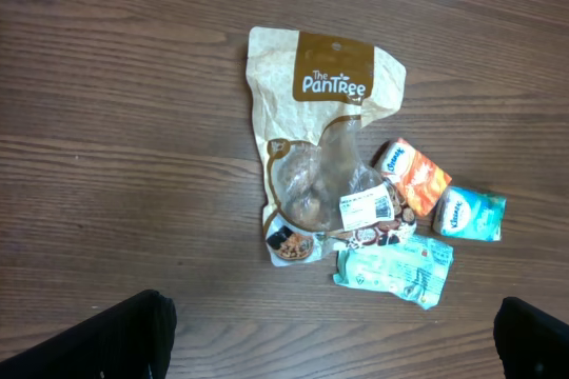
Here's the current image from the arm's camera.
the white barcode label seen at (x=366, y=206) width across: 0.032 m
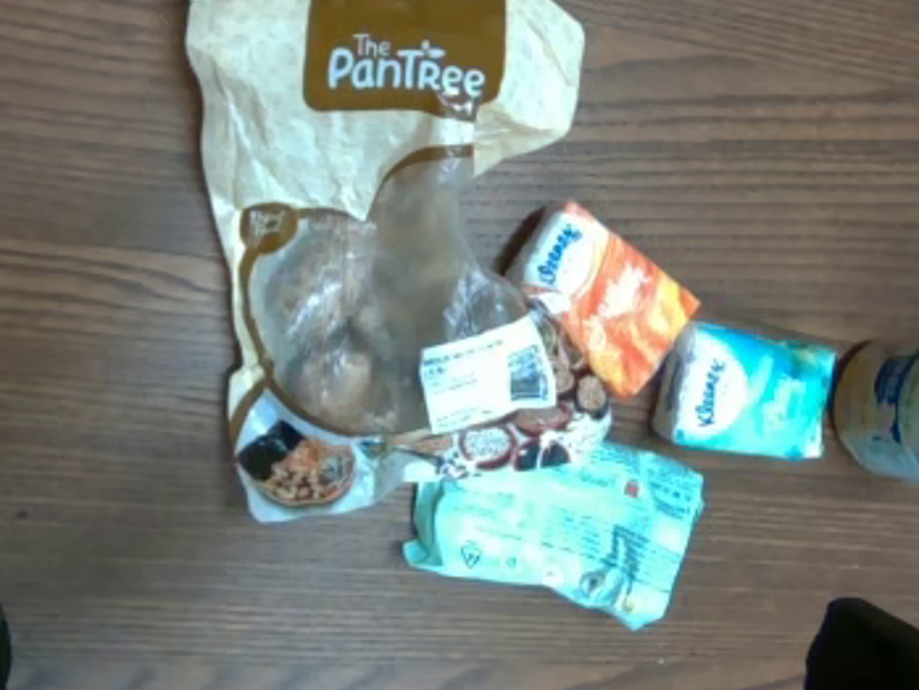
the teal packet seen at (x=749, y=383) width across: 0.051 m
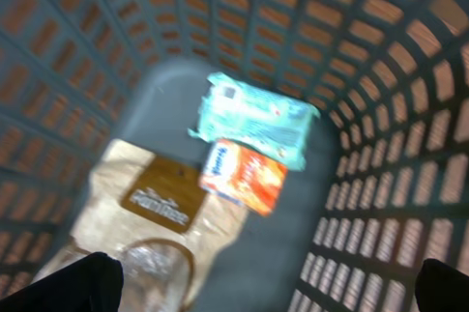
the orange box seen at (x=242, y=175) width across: 0.052 m
